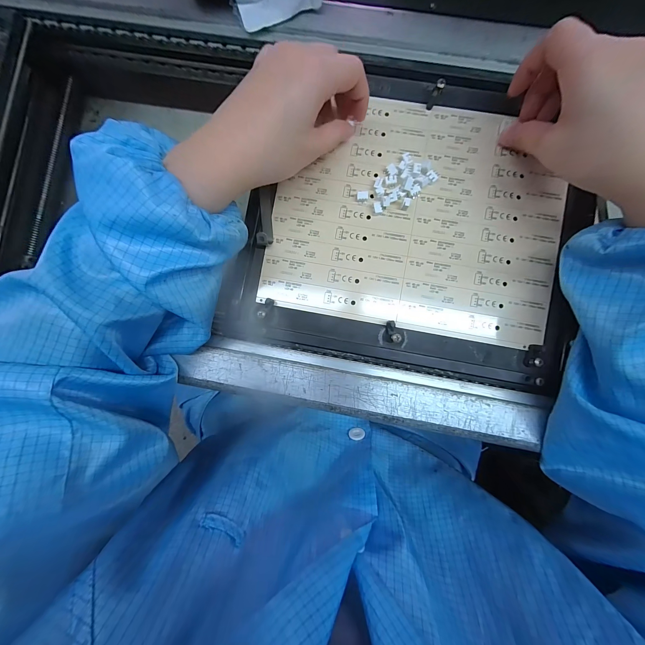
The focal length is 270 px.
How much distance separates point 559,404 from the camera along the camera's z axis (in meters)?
0.214

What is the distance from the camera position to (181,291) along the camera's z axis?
7.66 inches

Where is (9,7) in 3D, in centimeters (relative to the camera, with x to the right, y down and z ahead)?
(-30.5, -30.7, 26.6)

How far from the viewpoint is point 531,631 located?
164 millimetres

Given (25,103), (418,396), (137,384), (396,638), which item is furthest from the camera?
(25,103)

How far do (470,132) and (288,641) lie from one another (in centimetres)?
39.0

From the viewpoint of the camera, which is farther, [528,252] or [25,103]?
[25,103]

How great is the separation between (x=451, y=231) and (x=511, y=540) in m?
0.253

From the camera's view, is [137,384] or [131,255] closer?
[131,255]

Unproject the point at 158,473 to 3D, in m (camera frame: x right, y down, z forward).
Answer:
(-0.126, 0.115, 0.210)

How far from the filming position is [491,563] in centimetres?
20.2

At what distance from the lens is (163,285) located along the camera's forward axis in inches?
7.29

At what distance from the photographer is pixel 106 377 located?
0.186 m

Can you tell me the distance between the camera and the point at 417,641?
0.157m

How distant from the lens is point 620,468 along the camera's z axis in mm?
199

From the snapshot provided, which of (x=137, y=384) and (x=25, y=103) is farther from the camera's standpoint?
(x=25, y=103)

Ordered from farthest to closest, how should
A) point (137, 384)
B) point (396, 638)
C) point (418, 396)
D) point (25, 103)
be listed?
point (25, 103), point (418, 396), point (137, 384), point (396, 638)

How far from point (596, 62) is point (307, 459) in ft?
1.254

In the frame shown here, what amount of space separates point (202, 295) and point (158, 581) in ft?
0.580

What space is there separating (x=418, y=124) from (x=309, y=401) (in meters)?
0.273

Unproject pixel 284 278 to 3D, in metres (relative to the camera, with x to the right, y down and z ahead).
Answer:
(-0.035, -0.042, 0.255)

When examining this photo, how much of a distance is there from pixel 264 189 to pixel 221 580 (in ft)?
0.966

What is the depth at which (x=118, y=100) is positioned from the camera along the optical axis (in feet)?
1.221
